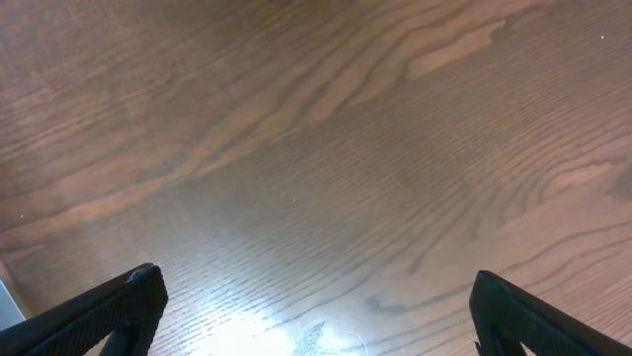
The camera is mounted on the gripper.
State how much farther from the camera pixel (619, 217) is than pixel (171, 87). Answer in centimeters. Just the number.
7.9
From this vantage point, how far off is pixel (562, 340)? Answer in centimeters. Just the number.
6.1
From where this photo was taken, how far away is pixel (172, 183)? Answer in centimeters. Just the number.
28.5
For this image, is pixel (569, 56) less than 20 cm away from the camera?
nope
